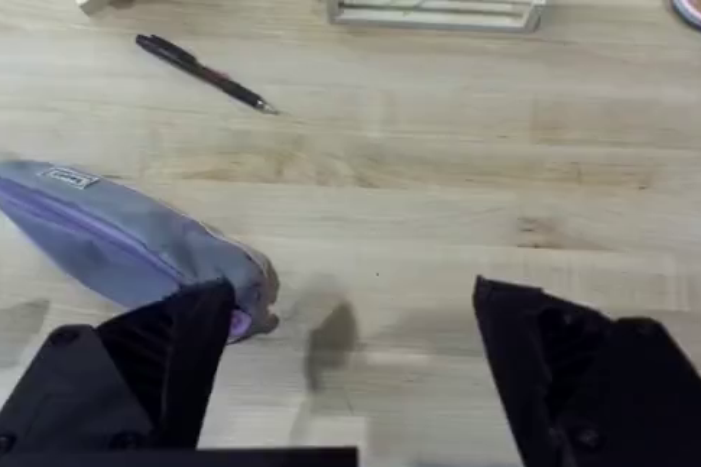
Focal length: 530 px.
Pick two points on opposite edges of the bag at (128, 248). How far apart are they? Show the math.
Actual span ≈ 8.4 cm
Edge pixels: (105, 296), (154, 198)
Span in the image = sqrt((154 - 105)^2 + (296 - 198)^2) = 110 px
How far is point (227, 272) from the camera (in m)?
0.364
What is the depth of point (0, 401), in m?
0.422
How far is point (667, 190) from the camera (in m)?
0.442
